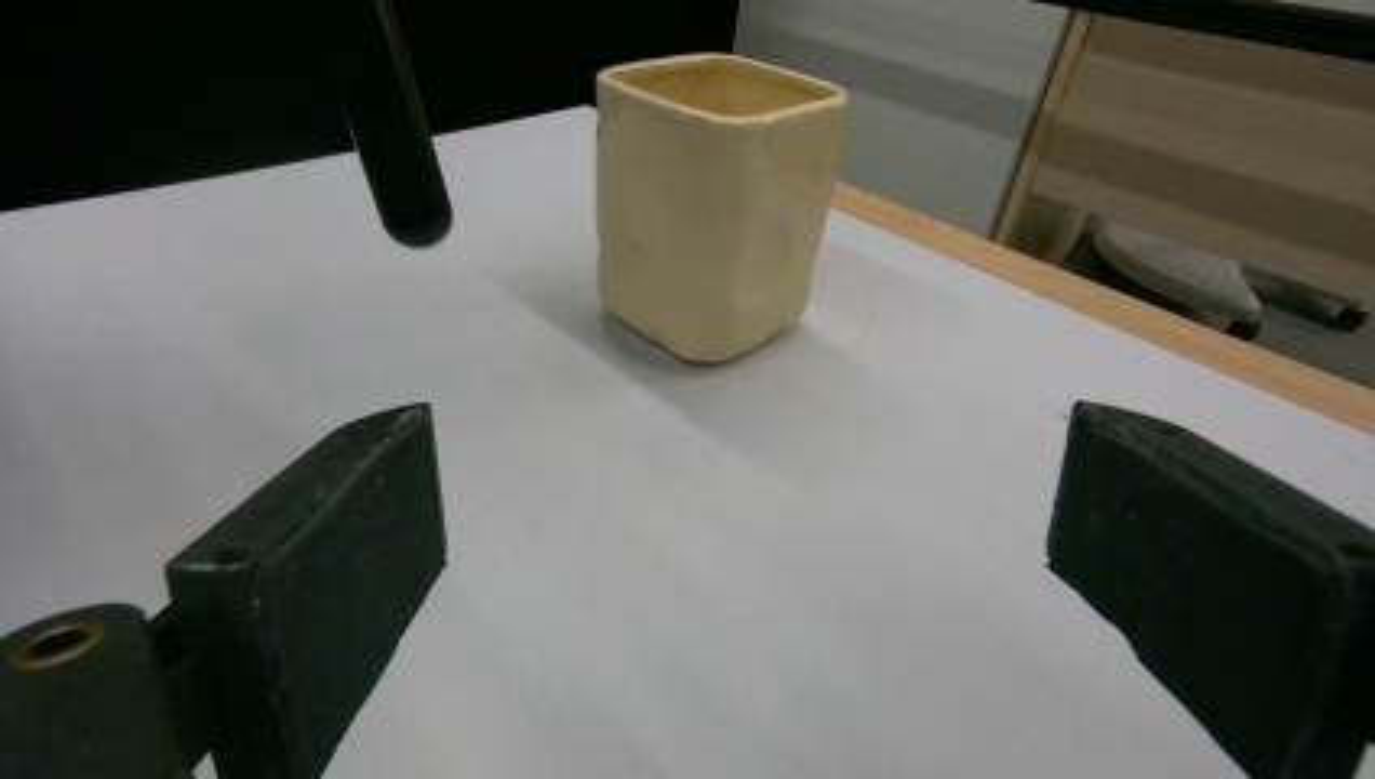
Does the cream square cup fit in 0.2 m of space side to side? yes
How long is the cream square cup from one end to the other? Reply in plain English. Somewhere around 0.139 m.
